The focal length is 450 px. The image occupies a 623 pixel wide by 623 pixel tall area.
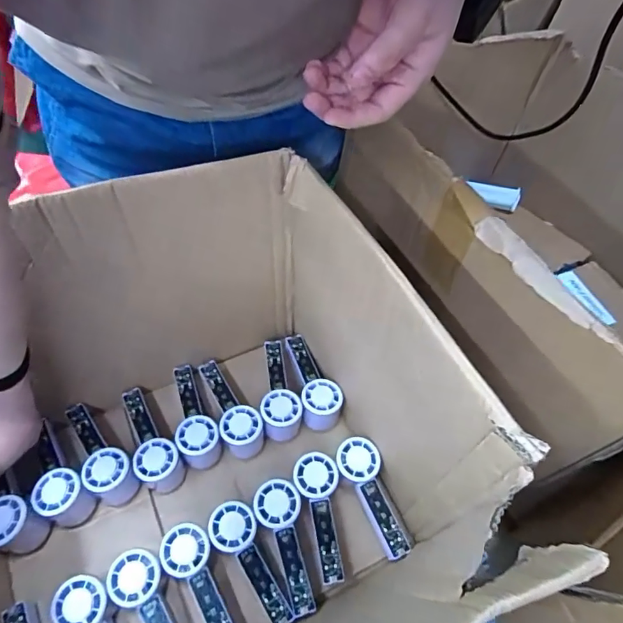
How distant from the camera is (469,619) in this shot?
257 millimetres

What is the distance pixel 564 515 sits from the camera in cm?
58.9

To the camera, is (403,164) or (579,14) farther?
(579,14)

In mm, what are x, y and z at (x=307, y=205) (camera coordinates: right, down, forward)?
(-4, -114, 489)

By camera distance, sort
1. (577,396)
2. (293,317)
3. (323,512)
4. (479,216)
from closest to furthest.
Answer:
(577,396) < (479,216) < (323,512) < (293,317)

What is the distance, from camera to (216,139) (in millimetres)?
538

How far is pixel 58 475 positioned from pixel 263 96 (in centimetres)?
50.8

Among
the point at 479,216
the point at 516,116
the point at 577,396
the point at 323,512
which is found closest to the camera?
the point at 577,396

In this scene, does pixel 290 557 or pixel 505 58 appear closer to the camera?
pixel 290 557

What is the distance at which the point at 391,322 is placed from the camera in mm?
442

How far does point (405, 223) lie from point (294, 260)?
147 millimetres

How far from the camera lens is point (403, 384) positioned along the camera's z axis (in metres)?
0.475

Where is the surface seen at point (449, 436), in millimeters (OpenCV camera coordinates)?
(126, 115, 413)

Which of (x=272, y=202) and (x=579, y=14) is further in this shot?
(x=579, y=14)

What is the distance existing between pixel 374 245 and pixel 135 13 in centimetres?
24.2

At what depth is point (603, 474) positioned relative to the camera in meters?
0.573

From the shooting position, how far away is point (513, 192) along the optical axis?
2.789ft

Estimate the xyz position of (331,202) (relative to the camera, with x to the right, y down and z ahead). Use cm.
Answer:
(1.9, -10.7, 45.1)

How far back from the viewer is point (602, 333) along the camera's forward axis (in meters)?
0.365

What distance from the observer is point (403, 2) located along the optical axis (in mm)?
295

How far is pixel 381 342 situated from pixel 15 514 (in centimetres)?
47.4

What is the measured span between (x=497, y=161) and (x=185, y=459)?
0.772 meters

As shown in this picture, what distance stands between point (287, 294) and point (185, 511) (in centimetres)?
33.3
